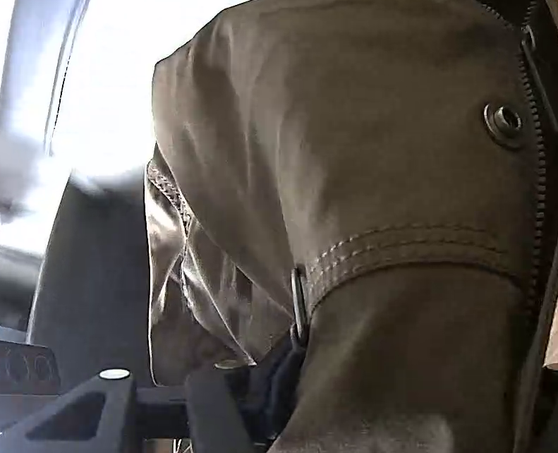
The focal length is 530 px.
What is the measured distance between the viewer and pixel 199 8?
53.1 cm

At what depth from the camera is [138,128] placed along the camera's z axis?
720 mm

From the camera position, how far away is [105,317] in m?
0.892

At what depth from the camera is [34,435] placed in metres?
0.078
